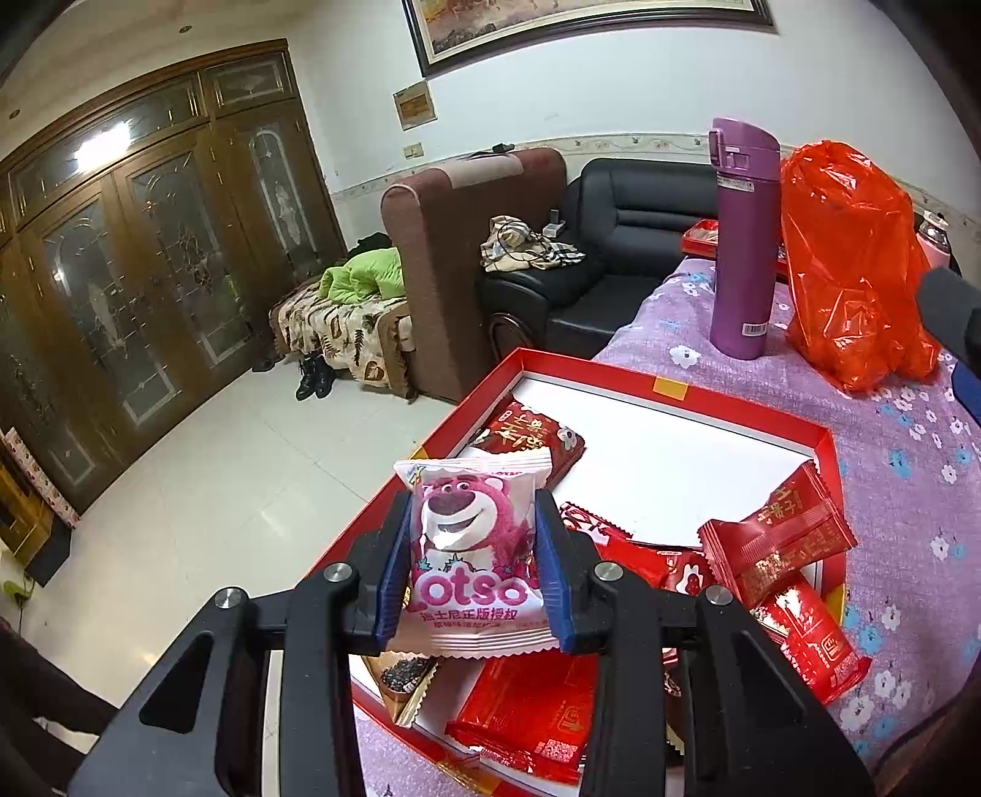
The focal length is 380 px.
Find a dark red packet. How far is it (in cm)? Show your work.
Position in the image: (515, 427)
Edges: (490, 419), (571, 465)
Size in pixels = sqrt((571 - 490)^2 + (465 - 419)^2) = 93 px
Physical size ≈ 5.9 cm
Depth = focal length * physical size / size in pixels = 380 * 5.9 / 93 = 24.1 cm
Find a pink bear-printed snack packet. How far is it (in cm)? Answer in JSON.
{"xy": [475, 596], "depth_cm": 9.1}
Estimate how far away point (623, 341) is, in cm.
32.7
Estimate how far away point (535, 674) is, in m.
0.121
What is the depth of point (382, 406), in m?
1.729
